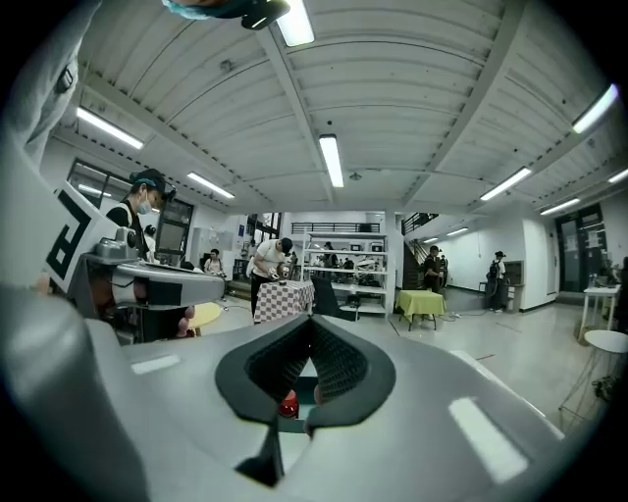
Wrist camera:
- Relative to the camera, is pixel (395, 211) nearer than pixel (221, 280)?
- Nope
- What's the z-distance of pixel (261, 270) from the camera, in meters?
- Looking through the camera, pixel (261, 270) is about 2.31 metres away.
- Please verify whether the lens is less than 1.2 metres from pixel (286, 176).
- Nope
